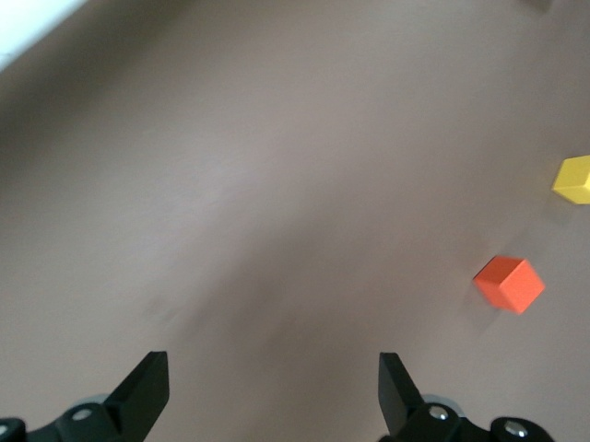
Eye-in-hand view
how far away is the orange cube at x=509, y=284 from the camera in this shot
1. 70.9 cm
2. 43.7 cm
2.
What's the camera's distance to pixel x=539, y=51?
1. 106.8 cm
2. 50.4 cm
2.
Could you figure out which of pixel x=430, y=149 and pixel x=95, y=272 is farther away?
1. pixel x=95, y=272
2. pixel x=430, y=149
2.
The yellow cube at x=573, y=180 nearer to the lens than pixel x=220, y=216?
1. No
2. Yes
1.
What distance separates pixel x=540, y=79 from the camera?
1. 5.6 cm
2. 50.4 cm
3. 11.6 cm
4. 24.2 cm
2.
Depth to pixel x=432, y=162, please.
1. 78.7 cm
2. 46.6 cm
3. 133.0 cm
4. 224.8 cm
2.
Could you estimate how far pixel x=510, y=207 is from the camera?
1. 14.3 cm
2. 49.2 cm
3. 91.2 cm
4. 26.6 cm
2.
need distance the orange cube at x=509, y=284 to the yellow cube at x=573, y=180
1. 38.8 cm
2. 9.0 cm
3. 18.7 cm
3.
